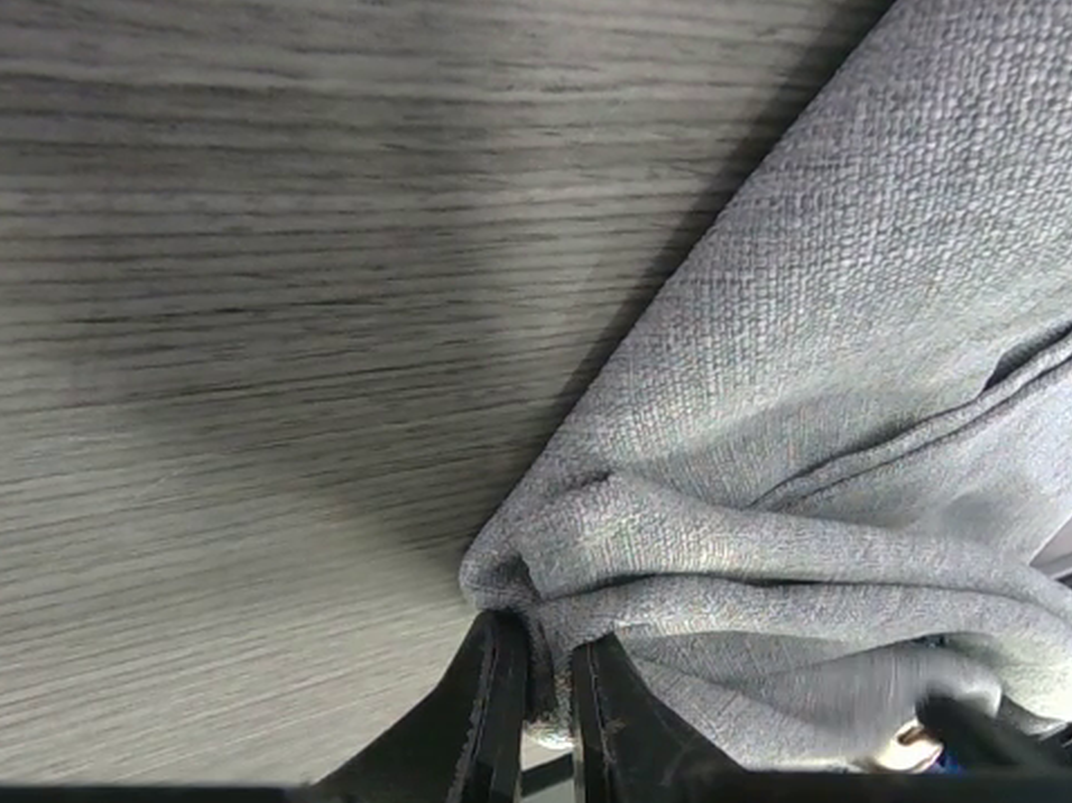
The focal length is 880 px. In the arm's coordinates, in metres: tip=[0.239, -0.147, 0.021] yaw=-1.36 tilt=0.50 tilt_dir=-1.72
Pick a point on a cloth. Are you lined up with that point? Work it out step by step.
Cloth: at (1003, 254)
Spot straight below the gripper: (513, 567)
Gap right in the picture ≈ 0.058 m
Gap up in the picture ≈ 0.065 m
Picture right, in the arm's axes = (cos(yaw), sin(yaw)) = (cos(-1.36), sin(-1.36)) = (0.209, -0.978)
Picture up, in the arm's axes = (-sin(yaw), cos(yaw)) = (0.978, 0.209)
Move = gap right × picture right + gap up × picture up = 0.058 × (0.209, -0.978) + 0.065 × (0.978, 0.209) = (0.076, -0.043) m
Target = tip + move = (0.239, -0.147) + (0.076, -0.043) = (0.315, -0.190) m
Distance to move = √(0.076² + (-0.043)²) = 0.087 m
Lined up (within 0.02 m)? 0.087 ≥ 0.02, so no
